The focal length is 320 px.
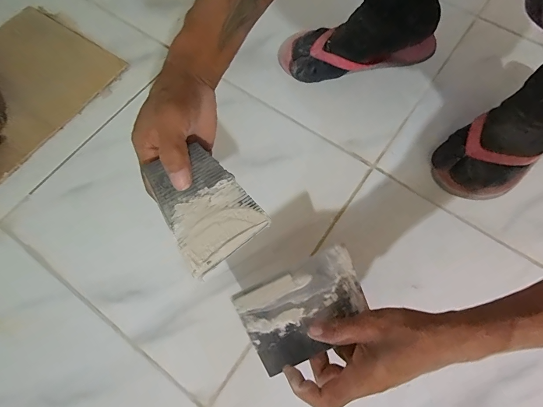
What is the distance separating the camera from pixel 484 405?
1.278 ft

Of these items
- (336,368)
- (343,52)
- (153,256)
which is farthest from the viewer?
(343,52)

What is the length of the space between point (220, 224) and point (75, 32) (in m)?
0.58

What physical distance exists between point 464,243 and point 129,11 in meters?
0.73

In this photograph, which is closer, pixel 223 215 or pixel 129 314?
pixel 223 215

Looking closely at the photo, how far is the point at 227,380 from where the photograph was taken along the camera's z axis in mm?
400

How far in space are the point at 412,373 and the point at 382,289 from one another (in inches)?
6.44

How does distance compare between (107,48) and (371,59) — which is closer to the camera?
(371,59)

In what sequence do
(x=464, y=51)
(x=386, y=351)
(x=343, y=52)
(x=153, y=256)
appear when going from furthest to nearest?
1. (x=464, y=51)
2. (x=343, y=52)
3. (x=153, y=256)
4. (x=386, y=351)

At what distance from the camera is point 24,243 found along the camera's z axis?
463 millimetres

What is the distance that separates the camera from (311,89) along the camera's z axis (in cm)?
59.5

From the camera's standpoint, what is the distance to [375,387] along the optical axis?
0.28 meters

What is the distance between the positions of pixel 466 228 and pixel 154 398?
47.8cm

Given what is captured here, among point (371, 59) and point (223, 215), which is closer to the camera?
point (223, 215)

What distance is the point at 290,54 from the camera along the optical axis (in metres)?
0.57

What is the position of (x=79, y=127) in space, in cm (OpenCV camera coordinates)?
(-31.9, -12.6, 53.5)

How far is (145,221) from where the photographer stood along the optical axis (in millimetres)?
478

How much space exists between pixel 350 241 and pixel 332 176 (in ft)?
0.35

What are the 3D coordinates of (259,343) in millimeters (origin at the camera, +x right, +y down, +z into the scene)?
(-13, 151, 348)

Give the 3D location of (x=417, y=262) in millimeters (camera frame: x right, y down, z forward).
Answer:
(206, 84, 454)

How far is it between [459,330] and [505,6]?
666 mm

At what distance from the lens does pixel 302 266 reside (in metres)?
0.37

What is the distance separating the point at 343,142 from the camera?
0.53 meters
